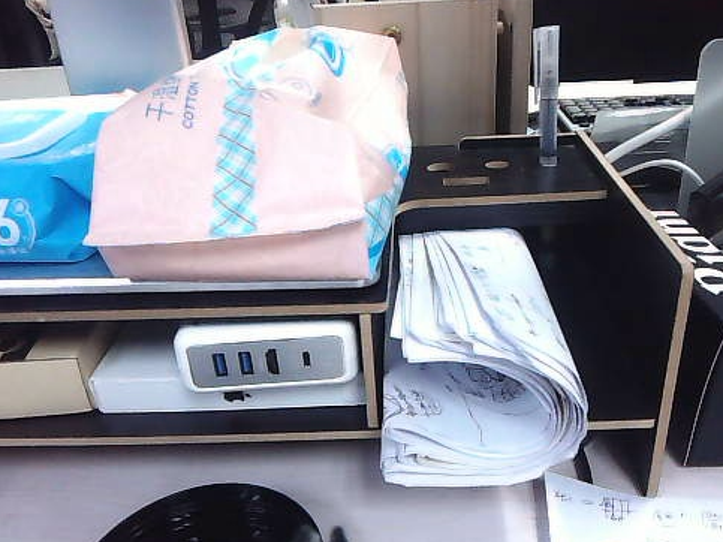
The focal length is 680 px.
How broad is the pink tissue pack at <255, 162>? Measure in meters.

0.139 m.

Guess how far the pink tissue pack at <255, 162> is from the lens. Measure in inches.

10.4 in.

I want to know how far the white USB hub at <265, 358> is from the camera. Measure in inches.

11.7 in.

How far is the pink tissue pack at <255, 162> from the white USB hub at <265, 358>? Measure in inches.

3.4 in.

